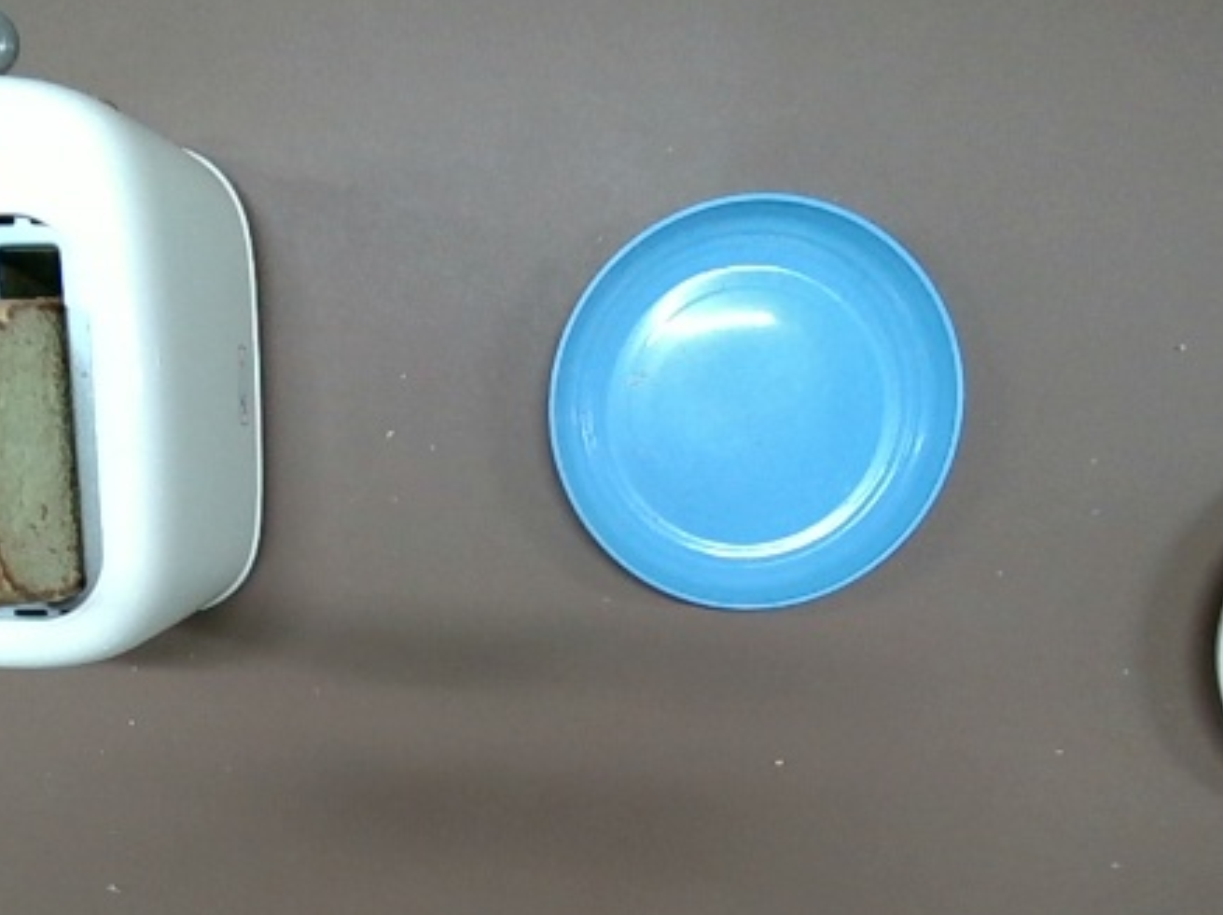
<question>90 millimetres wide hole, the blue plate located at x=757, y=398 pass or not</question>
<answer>No</answer>
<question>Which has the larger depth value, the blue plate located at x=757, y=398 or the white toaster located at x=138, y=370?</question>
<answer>The blue plate</answer>
